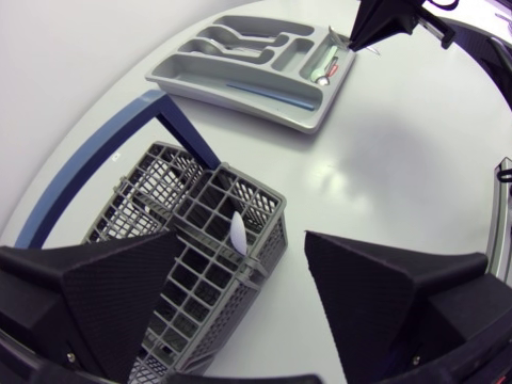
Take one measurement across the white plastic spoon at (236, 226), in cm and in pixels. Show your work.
Physical size ≈ 2.7 cm
Opposite edges: (235, 211), (239, 253)
Apparent size = √((239 − 235)² + (253 − 211)²) = 42 px
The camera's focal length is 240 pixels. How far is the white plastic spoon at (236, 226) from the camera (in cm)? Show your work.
Depth = focal length × physical size / apparent size = 240 × 2.7 / 42 = 15.4 cm
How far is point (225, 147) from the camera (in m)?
0.363
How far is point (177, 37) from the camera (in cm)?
63.9
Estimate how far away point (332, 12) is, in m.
0.551
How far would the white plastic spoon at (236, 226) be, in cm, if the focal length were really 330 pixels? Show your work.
Depth = focal length × physical size / apparent size = 330 × 2.7 / 42 = 21.2 cm
